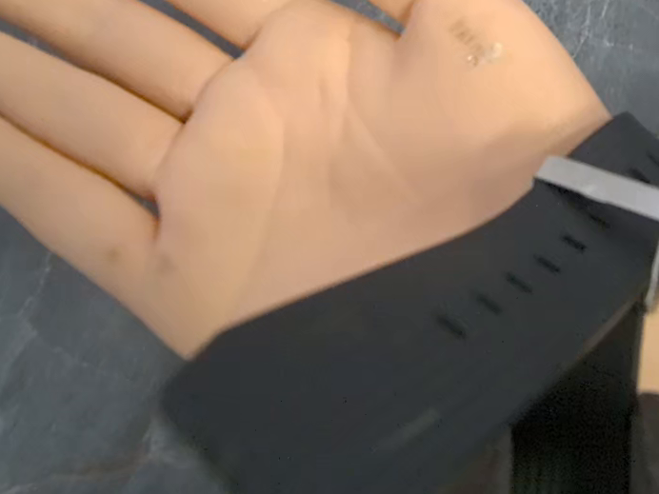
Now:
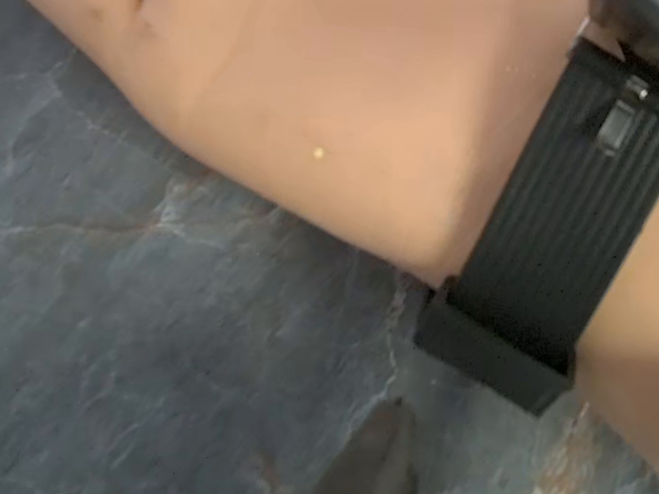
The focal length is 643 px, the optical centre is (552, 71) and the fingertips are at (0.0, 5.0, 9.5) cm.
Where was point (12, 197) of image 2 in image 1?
[5, 456]
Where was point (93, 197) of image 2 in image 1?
[82, 438]
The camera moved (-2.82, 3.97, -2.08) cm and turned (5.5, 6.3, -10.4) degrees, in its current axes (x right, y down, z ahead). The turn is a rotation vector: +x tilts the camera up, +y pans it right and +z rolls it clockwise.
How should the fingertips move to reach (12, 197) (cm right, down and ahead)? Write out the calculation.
Match in image 1: (5, 456)
Lens distortion: small
Without the rotation = (5, 456) rotated by (-5.5, -6.3, 10.4) degrees = (-254, 464)
Shift in y = 464 − 197 = 267 px
Pixels from centre = 464 − 71 = 393 px
Depth = (focal length × move down − pixels from centre × move ahead) / shift = (643 × 3.97 − 393 × (-2.08)) / 267 = (2552.71 − (-817.44)) / 267 = 3370.15 / 267 = 12.6 cm
Right of the camera ≈ -10.6 cm
Down from the camera ≈ 2.3 cm
From the fingertips = (right, down, depth) − fingertips = (-10.6, 2.3, 12.6) − (0.0, 5.0, 9.5) = (-10.6, -2.7, 3.1) cm
Between the fingers? no
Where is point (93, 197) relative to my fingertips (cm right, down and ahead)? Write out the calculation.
Match in image 1: (82, 438)
Lens distortion: small
Without the rotation = (82, 438) rotated by (-5.5, -6.3, 10.4) degrees = (-148, 453)
Shift in y = 453 − 197 = 256 px
Pixels from centre = 453 − 71 = 382 px
Depth = (focal length × move down − pixels from centre × move ahead) / shift = (643 × 3.97 − 382 × (-2.08)) / 256 = (2552.71 − (-794.56)) / 256 = 3347.27 / 256 = 13.1 cm
Right of the camera = (x − centre x) × depth / focal length = (93 − 552) × 13.1 / 643 = -9.4 cm
Down from the camera = (y − centre y) × depth / focal length = (197 − 71) × 13.1 / 643 = 2.6 cm
From the fingertips = (right, down, depth) − fingertips = (-9.4, 2.6, 13.1) − (0.0, 5.0, 9.5) = (-9.4, -2.4, 3.6) cm
Between the fingers? no
